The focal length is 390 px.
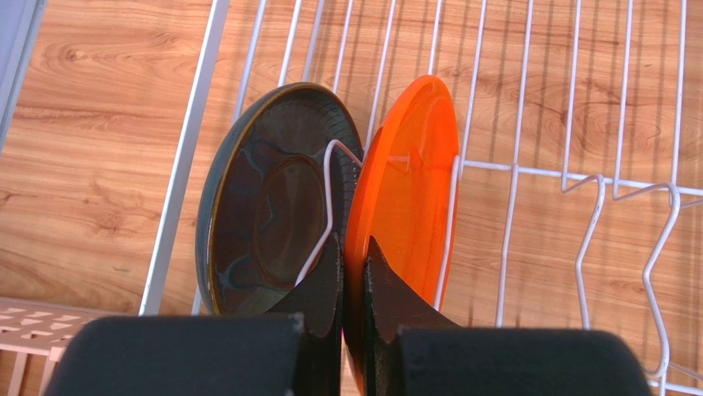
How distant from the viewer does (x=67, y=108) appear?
0.309 meters

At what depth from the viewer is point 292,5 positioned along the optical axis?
297mm

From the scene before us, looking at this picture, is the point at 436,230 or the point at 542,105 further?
the point at 542,105

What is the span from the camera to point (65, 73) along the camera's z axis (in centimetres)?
31.5

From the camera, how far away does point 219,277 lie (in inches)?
5.66

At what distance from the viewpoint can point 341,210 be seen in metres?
0.207

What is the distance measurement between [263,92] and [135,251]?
150 mm

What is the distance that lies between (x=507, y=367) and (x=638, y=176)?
0.914 feet

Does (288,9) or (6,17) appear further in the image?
(6,17)

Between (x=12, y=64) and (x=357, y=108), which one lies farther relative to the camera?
(x=12, y=64)

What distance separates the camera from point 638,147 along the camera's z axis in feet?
0.816

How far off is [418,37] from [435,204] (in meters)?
0.138

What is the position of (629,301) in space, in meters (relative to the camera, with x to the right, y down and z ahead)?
(0.174, 0.065, 0.236)

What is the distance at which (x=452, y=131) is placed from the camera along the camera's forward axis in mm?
205

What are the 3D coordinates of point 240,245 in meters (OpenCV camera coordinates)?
(-0.045, 0.019, 0.157)

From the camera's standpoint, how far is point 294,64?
0.289m

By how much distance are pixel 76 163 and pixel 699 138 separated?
44.7cm
